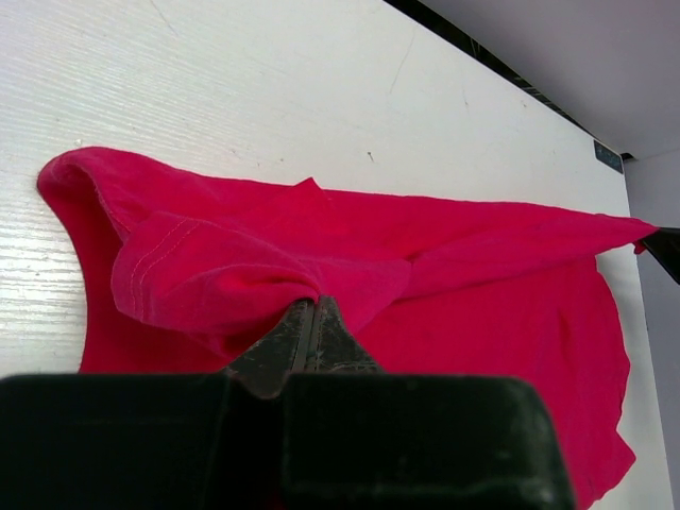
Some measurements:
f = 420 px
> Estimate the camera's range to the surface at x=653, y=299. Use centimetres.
Approximately 71 centimetres.
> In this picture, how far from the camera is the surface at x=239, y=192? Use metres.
0.28 metres or so.
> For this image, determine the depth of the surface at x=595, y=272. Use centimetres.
56 centimetres.
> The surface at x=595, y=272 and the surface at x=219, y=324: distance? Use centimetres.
Somewhere around 57 centimetres.
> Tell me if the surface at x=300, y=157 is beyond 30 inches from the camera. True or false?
False
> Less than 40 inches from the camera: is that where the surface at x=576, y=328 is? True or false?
True
